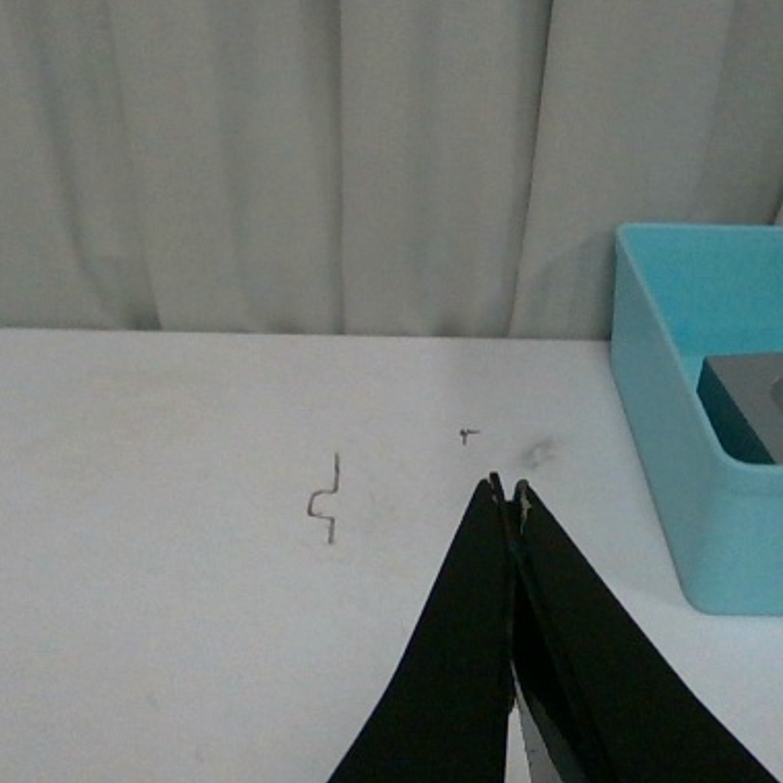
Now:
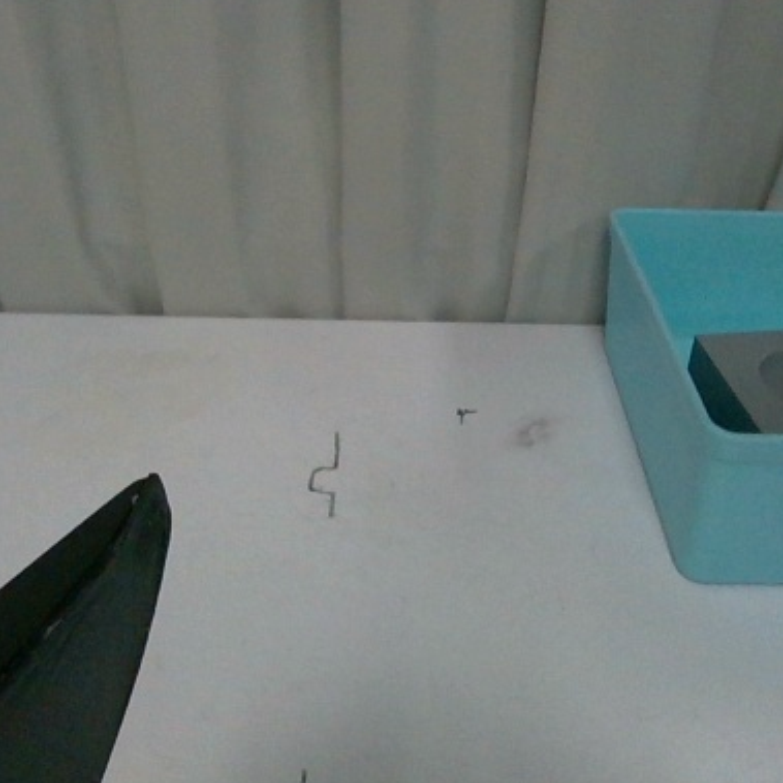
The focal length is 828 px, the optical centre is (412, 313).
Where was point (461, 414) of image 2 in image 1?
[464, 434]
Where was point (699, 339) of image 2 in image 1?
[708, 360]
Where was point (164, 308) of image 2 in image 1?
[161, 324]
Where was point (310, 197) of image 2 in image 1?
[310, 211]
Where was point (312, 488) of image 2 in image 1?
[312, 513]
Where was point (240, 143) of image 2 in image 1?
[238, 157]
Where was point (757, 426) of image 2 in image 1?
[769, 454]
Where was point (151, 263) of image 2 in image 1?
[148, 278]
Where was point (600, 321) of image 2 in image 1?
[606, 337]
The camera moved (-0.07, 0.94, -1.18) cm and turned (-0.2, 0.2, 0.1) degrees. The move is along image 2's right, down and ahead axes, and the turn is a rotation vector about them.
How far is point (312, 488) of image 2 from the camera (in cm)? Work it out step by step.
In image 1: (312, 513)
Lens distortion: small
Corrected for the turn = (312, 513) rotated by (0.2, -0.2, -0.1) degrees = (309, 510)
Shift in y = 510 - 488 = 22 px
Pixels from centre = 510 - 313 = 197 px
Depth = (focal length * move down - pixels from centre * move ahead) / shift = (828 * 0.94 - 197 * (-1.18)) / 22 = (778.32 - (-232.46)) / 22 = 1010.78 / 22 = 45.9 cm
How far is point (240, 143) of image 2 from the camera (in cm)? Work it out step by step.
In image 1: (238, 157)
Lens distortion: small
Corrected for the turn = (238, 157) rotated by (0.2, -0.2, -0.1) degrees = (235, 154)
Shift in y = 154 - 143 = 11 px
Pixels from centre = 154 - 313 = -159 px
Depth = (focal length * move down - pixels from centre * move ahead) / shift = (828 * 0.94 - (-159) * (-1.18)) / 11 = (778.32 - 187.62) / 11 = 590.7 / 11 = 53.7 cm
